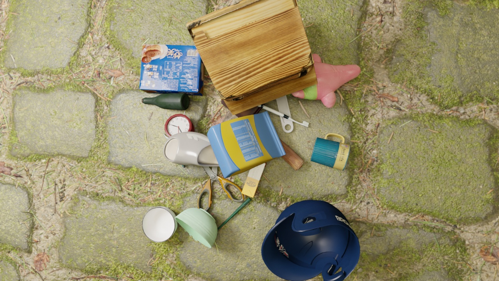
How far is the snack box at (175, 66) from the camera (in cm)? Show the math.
Edge pixels: (140, 69), (203, 69)
True span parallel to the image plane ≈ 21.1 cm
Span in the image = 203 - 140 = 63 px
Focal length ≈ 360 px
Distance from the camera = focal length · true span / span in the image = 360 · 21.1 / 63 = 120.6 cm
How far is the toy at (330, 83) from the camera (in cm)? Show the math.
Edge pixels: (350, 64), (328, 108)
True span parallel to the image plane ≈ 15.3 cm
Span in the image = √((350 - 328)² + (108 - 64)²) = 49 px
Distance from the camera = focal length · true span / span in the image = 360 · 15.3 / 49 = 112.4 cm
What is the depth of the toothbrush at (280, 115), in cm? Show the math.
Edge pixels: (258, 106), (308, 125)
True span parallel to the image plane ≈ 17.3 cm
Span in the image = √((308 - 258)² + (125 - 106)²) = 53 px
Distance from the camera = focal length · true span / span in the image = 360 · 17.3 / 53 = 117.5 cm
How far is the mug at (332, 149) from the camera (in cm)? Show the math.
Edge pixels: (314, 144), (349, 154)
True span parallel to the image plane ≈ 11.4 cm
Span in the image = √((349 - 314)² + (154 - 144)²) = 36 px
Distance from the camera = focal length · true span / span in the image = 360 · 11.4 / 36 = 114.0 cm
